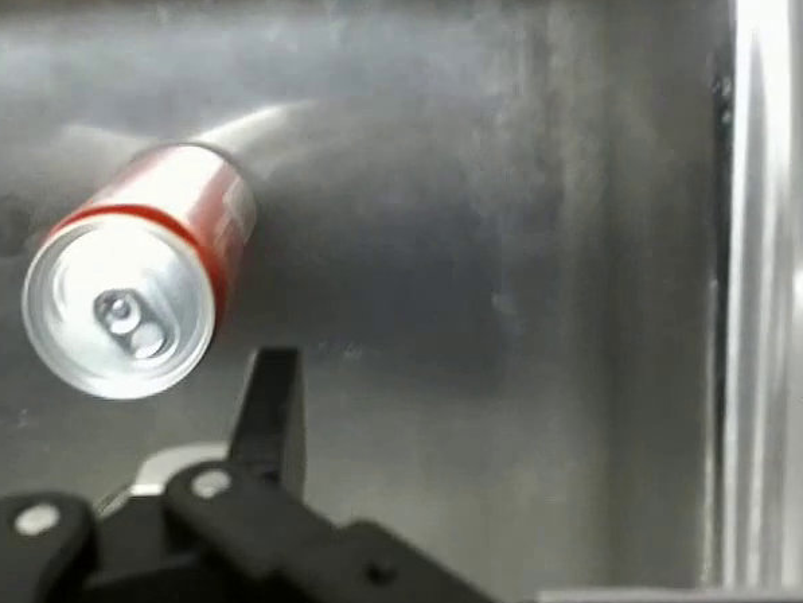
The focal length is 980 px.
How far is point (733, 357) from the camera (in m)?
0.262
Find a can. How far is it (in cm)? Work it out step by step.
Position in the image: (136, 263)
Opposite edges: (56, 224), (223, 308)
Size in pixels = sqrt((223 - 56)^2 + (308 - 224)^2) = 187 px
Physical size: about 5.1 cm
Depth = focal length * physical size / size in pixels = 980 * 5.1 / 187 = 26.7 cm
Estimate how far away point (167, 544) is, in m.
0.108
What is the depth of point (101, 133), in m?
0.366
